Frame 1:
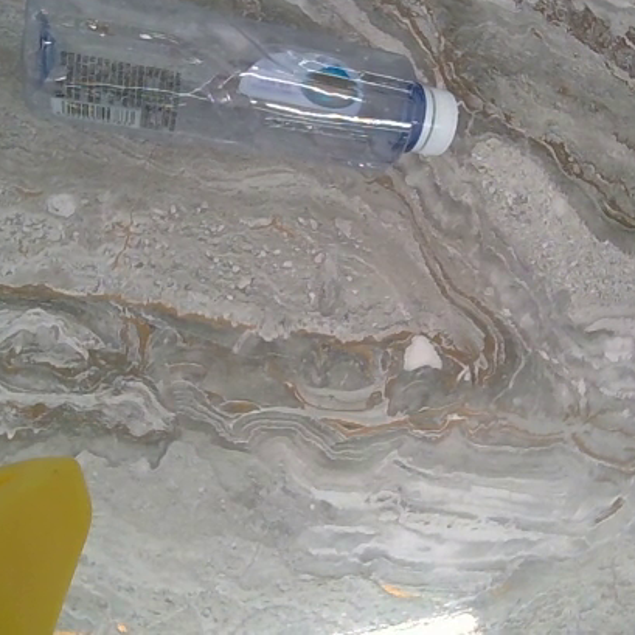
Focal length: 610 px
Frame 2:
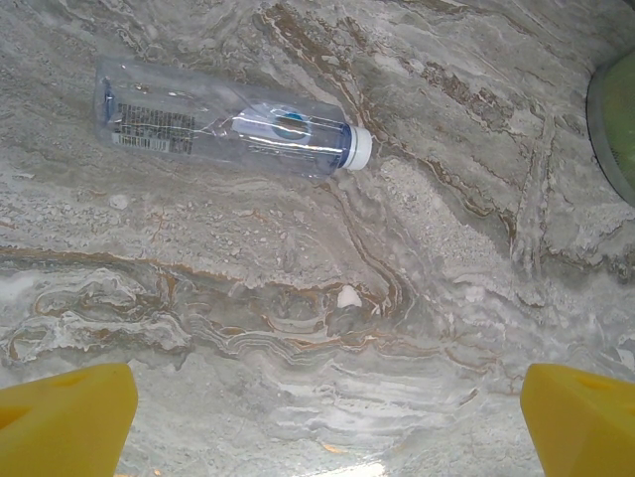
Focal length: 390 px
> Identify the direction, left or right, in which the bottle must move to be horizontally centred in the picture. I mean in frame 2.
Right
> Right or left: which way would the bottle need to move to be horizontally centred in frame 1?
Right
